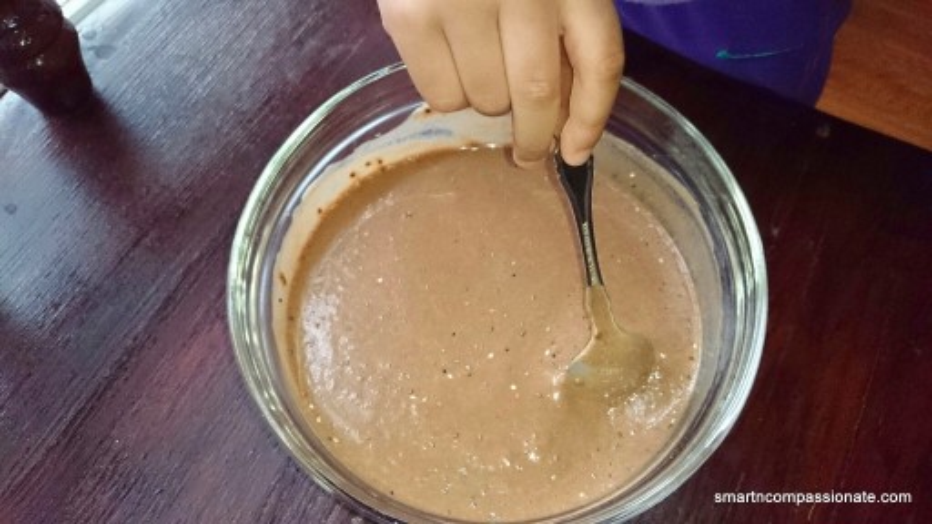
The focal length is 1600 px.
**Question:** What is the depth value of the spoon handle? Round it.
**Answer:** 64cm.

